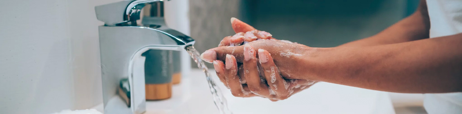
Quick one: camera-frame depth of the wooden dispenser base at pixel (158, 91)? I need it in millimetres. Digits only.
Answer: 756
